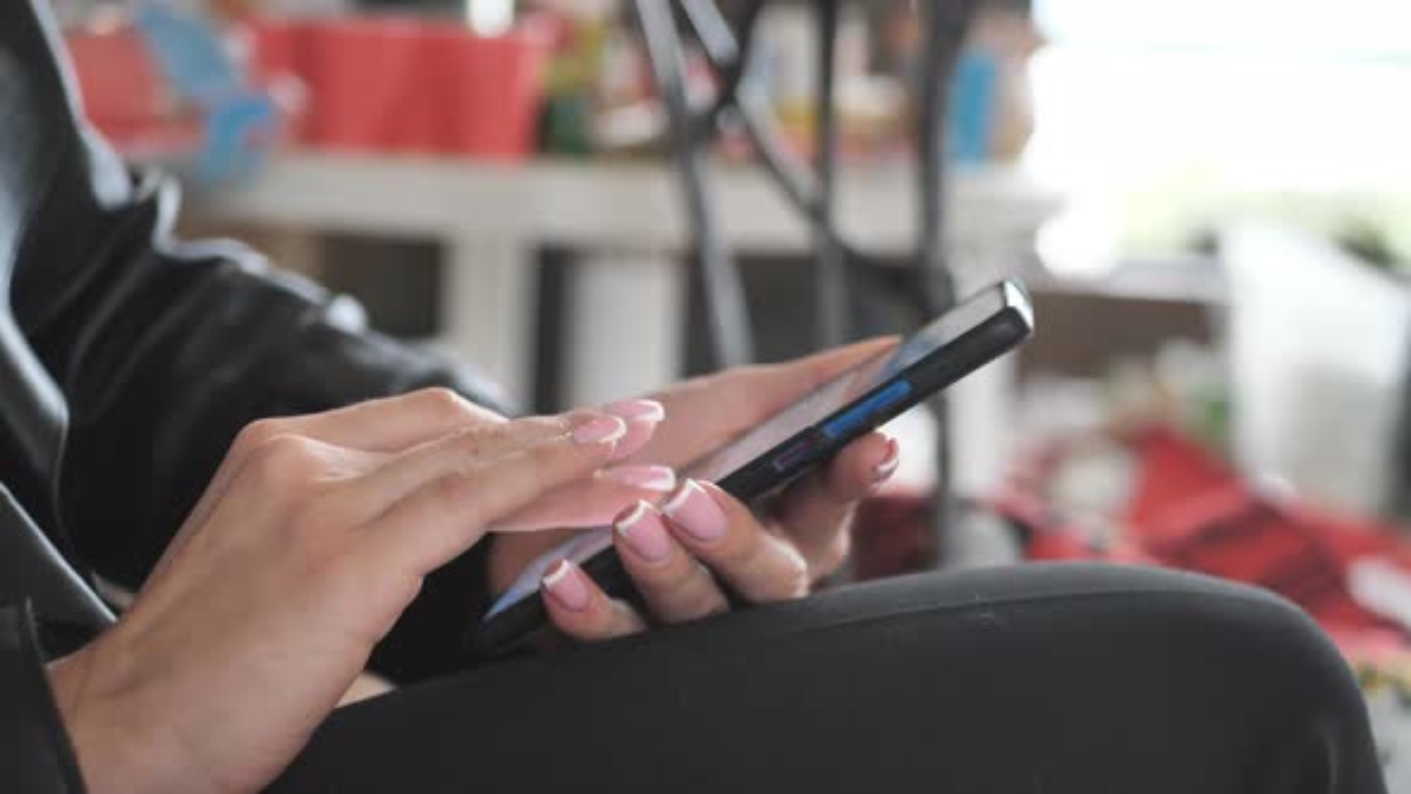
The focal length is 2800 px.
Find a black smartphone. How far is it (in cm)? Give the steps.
Location: (795, 441)
Endpoints: (474, 637), (1024, 302)
Apparent span = sqrt((1024 - 474)^2 + (637 - 302)^2) = 644 px
Actual span: about 14.3 cm
Depth = focal length * actual span / apparent span = 2800 * 14.3 / 644 = 62.2 cm
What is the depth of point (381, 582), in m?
0.575
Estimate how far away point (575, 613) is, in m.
0.621
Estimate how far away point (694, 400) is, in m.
0.717
